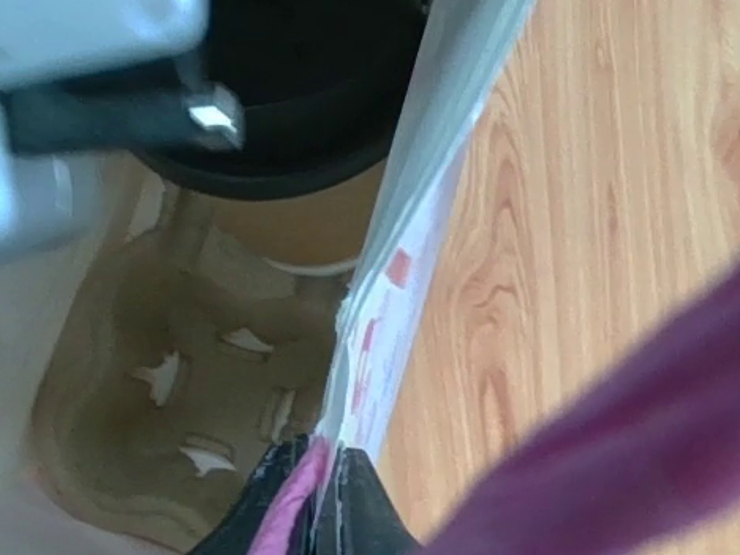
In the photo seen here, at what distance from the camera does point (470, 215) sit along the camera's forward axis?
48.5 cm

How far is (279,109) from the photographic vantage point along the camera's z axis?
23.5 cm

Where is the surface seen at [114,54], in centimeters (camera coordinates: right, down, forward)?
(-2.0, -1.8, 8.1)

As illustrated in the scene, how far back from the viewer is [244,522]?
109mm

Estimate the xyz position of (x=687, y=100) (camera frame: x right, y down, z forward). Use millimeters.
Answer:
(171, -95, 573)

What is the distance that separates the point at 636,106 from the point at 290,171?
353 mm

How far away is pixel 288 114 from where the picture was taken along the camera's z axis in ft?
0.773

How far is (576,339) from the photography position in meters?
0.510

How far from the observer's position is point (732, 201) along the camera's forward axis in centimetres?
58.3

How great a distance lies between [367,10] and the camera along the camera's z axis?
23.7 cm

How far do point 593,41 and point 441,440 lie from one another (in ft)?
0.743

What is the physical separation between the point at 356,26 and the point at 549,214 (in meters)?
0.290

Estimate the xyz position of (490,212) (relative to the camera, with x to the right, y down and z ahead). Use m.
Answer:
(0.057, -0.030, 0.492)

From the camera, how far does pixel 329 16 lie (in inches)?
9.36

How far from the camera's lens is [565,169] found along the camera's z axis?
52.0 centimetres
